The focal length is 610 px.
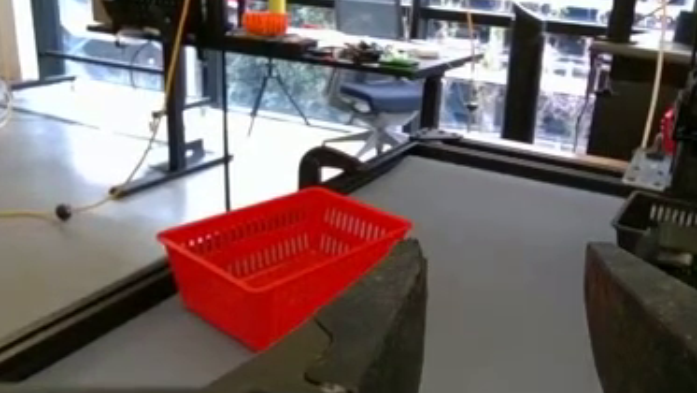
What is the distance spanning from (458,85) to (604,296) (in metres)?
3.129

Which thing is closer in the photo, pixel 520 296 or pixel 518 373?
pixel 518 373

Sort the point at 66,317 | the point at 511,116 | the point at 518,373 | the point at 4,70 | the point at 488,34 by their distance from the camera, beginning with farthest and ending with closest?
the point at 4,70 > the point at 488,34 > the point at 511,116 > the point at 66,317 > the point at 518,373

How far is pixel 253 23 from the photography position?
2.350 metres

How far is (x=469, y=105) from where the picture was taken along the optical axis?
3114 mm

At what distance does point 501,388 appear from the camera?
37.2cm

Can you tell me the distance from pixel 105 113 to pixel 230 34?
2022mm

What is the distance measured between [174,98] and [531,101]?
171.6 centimetres

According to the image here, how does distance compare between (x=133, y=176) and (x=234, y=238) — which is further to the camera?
(x=133, y=176)

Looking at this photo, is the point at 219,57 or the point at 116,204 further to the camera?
the point at 219,57

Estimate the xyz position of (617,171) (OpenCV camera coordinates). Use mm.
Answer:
(352, -32, 749)

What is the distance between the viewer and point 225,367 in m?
0.398

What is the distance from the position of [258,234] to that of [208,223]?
4.7 cm

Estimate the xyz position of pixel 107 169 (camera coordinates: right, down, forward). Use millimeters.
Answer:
(-1200, -143, 3266)

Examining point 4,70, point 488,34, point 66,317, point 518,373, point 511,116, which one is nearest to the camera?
point 518,373

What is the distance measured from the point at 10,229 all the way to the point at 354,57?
1552mm

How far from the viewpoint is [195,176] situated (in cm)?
322.8

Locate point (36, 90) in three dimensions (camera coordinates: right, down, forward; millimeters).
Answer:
(-2142, -744, 4525)

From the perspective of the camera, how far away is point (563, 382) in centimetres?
37.7

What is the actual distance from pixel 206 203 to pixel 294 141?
86.9 cm

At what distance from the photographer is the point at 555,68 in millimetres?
3002

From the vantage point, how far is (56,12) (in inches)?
171.21

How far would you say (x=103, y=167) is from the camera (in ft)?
10.803
